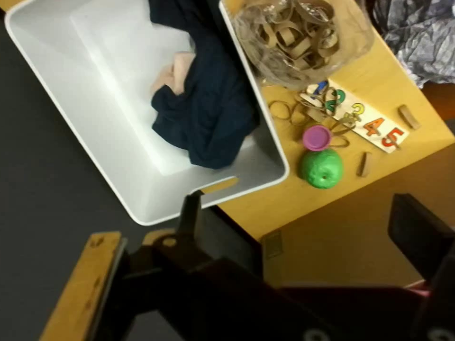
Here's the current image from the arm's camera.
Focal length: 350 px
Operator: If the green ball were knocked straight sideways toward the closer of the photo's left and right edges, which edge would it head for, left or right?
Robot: Right.
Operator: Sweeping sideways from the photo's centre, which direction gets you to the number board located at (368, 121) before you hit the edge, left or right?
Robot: Right.
